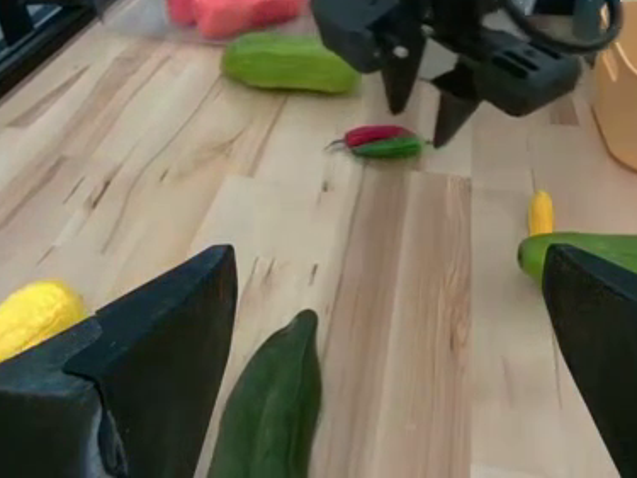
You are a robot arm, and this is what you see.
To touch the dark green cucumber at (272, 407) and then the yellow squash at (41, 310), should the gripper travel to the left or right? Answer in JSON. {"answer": "left"}
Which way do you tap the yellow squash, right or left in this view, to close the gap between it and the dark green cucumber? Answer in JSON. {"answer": "right"}
